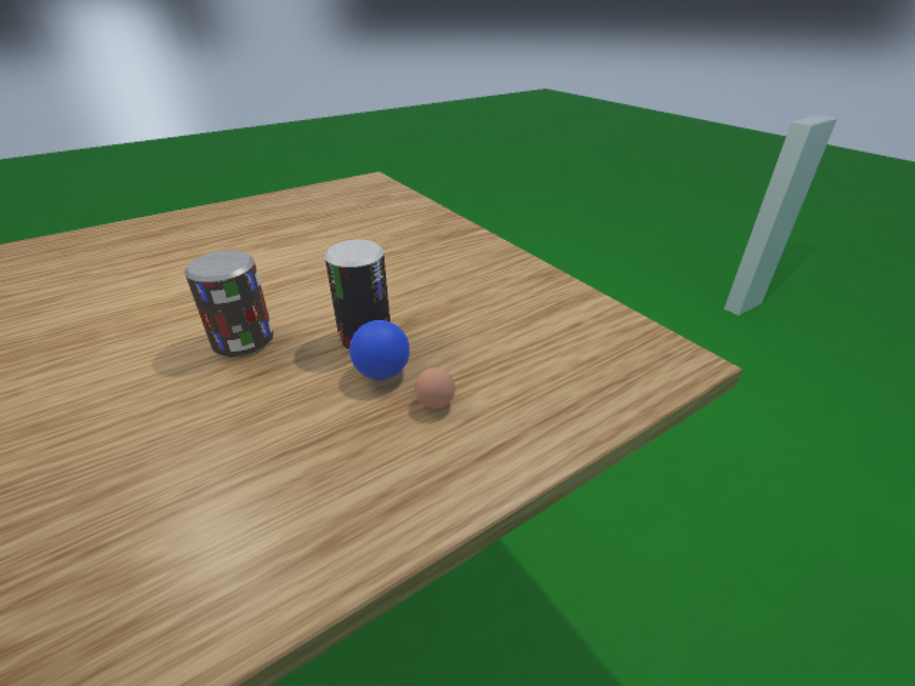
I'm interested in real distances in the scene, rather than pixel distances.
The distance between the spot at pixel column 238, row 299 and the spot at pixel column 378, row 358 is 0.18 metres.
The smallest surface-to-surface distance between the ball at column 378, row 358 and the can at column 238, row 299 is 0.12 metres.
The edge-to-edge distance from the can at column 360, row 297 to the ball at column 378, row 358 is 0.01 metres.
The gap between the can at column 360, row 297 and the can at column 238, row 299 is 0.08 metres.
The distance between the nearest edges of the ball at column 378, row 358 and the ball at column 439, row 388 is 0.03 metres.
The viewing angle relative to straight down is 54°.
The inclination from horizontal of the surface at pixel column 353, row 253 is 0°.
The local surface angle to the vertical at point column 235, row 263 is 88°.
